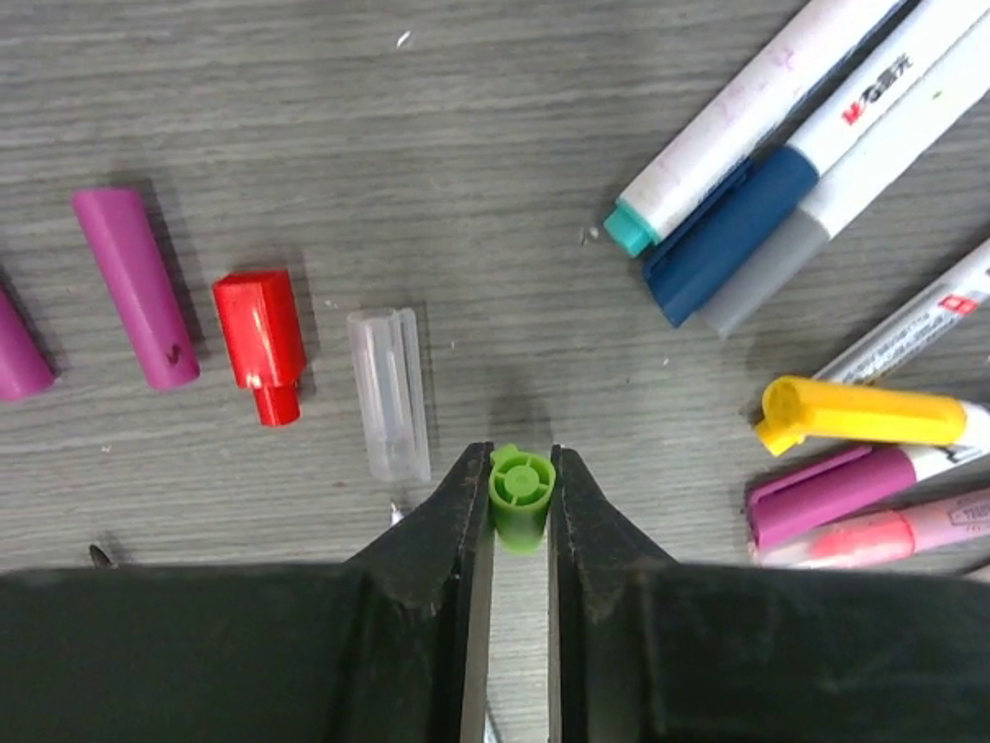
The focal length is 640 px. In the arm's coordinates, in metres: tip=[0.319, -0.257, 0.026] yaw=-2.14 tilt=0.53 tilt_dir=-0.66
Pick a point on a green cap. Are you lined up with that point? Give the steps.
Green cap: pixel (522, 476)
Where the gripper would land: (513, 442)
Error right in the image ≈ 0.000 m
Error up in the image ≈ 0.009 m (measured parallel to the ground, though from here the point appears below the landing spot)
Image right, in the arm's axes = (cos(yaw), sin(yaw)) = (cos(-2.14), sin(-2.14)) = (-0.539, -0.842)
Image up, in the arm's axes = (-sin(yaw), cos(yaw)) = (0.842, -0.539)
Move = error right * image right + error up * image up = 0.000 * (-0.539, -0.842) + 0.009 * (0.842, -0.539) = (0.008, -0.005) m
Goal = tip + move = (0.319, -0.257) + (0.008, -0.005) = (0.327, -0.262) m
Distance to move = sqrt(0.008^2 + (-0.005)^2) = 0.009 m
Lined up (within 0.02 m)? 0.009 < 0.02, so yes
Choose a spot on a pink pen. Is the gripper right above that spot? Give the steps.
Pink pen: pixel (882, 537)
Where the gripper would land: (513, 442)
Error right in the image ≈ 0.094 m
Error up in the image ≈ -0.023 m
Image right, in the arm's axes = (cos(yaw), sin(yaw)) = (cos(-2.14), sin(-2.14)) = (-0.539, -0.842)
Image up, in the arm's axes = (-sin(yaw), cos(yaw)) = (0.842, -0.539)
Move = error right * image right + error up * image up = 0.094 * (-0.539, -0.842) + (-0.023) * (0.842, -0.539) = (-0.070, -0.067) m
Goal = tip + move = (0.319, -0.257) + (-0.070, -0.067) = (0.249, -0.324) m
Distance to move = sqrt((-0.070)^2 + (-0.067)^2) = 0.097 m
Lined up (within 0.02 m)? 0.097 >= 0.02, so no
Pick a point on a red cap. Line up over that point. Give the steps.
Red cap: pixel (256, 302)
Where the gripper would land: (513, 442)
Error right in the image ≈ -0.054 m
Error up in the image ≈ 0.038 m
Image right, in the arm's axes = (cos(yaw), sin(yaw)) = (cos(-2.14), sin(-2.14)) = (-0.539, -0.842)
Image up, in the arm's axes = (-sin(yaw), cos(yaw)) = (0.842, -0.539)
Move = error right * image right + error up * image up = -0.054 * (-0.539, -0.842) + 0.038 * (0.842, -0.539) = (0.061, 0.025) m
Goal = tip + move = (0.319, -0.257) + (0.061, 0.025) = (0.380, -0.232) m
Distance to move = sqrt(0.061^2 + 0.025^2) = 0.066 m
Already lined up (within 0.02 m)? 0.066 >= 0.02, so no
